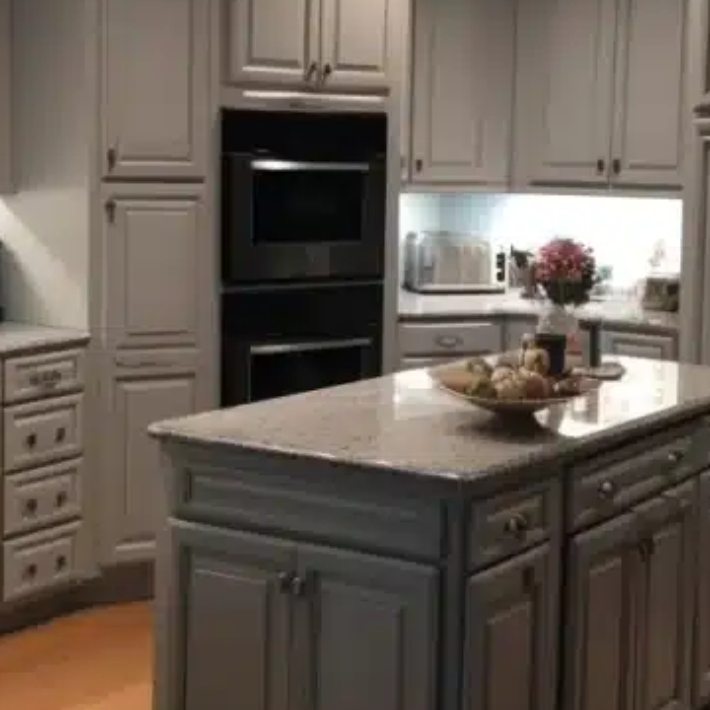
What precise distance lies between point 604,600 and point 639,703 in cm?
38

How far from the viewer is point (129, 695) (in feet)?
14.7

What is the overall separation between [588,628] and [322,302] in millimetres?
2534

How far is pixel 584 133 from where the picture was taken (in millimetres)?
6200

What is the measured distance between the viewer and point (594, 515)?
343 cm

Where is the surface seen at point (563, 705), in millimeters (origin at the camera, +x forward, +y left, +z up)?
(3391, -430, -724)

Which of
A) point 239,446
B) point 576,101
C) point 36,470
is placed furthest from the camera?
point 576,101

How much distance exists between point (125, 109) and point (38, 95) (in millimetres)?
288

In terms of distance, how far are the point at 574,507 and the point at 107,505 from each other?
7.33 feet

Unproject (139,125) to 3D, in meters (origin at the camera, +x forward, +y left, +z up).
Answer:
(5.11, 0.68, 0.73)

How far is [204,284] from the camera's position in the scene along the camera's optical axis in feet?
17.5

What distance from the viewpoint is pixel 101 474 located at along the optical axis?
17.0ft

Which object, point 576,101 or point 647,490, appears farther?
point 576,101

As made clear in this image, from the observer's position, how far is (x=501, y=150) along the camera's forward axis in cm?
639

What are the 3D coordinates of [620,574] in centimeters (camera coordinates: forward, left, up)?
(357, -58, -48)

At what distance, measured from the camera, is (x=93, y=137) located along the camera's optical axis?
16.4ft

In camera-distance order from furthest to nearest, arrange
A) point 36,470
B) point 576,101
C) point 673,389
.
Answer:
point 576,101 → point 36,470 → point 673,389

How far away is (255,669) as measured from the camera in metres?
3.22

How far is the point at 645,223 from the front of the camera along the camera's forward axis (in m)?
6.39

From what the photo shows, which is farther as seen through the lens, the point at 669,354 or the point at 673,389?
the point at 669,354

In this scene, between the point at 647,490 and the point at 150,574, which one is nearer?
the point at 647,490

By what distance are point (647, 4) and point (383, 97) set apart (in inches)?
43.0

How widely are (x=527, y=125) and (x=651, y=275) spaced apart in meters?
0.76
